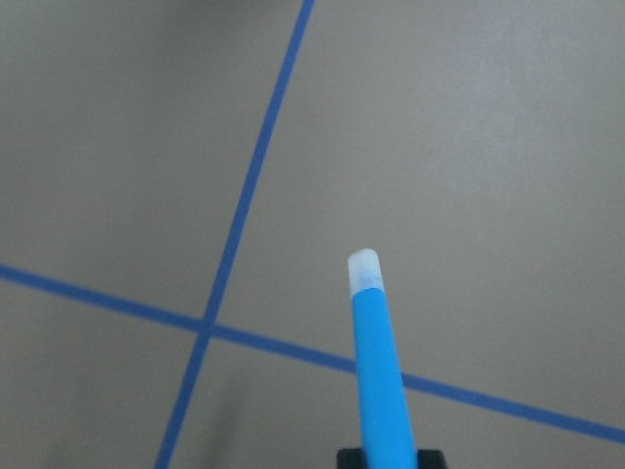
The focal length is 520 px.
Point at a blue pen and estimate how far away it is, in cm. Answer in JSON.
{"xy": [388, 445], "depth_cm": 15.0}
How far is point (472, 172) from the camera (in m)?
0.447
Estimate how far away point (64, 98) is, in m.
0.441
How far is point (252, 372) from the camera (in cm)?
39.6
